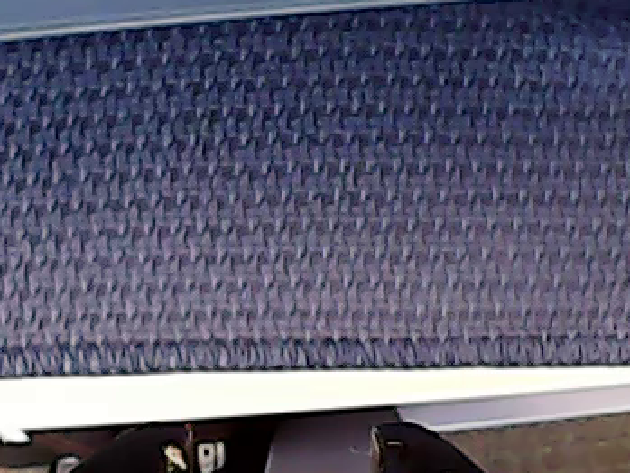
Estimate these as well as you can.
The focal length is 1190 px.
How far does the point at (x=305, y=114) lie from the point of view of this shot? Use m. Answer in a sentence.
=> It's about 0.336 meters away.
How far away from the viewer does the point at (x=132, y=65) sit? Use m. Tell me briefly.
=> Close to 0.333 meters.
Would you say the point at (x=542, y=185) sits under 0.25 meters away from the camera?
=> nope
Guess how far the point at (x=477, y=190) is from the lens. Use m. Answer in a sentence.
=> The point at (x=477, y=190) sits about 0.339 meters away.
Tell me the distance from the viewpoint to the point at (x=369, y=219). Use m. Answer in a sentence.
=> Its depth is about 0.339 meters.
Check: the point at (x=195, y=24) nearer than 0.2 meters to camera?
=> nope
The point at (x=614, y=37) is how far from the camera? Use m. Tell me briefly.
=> Somewhere near 0.337 meters.
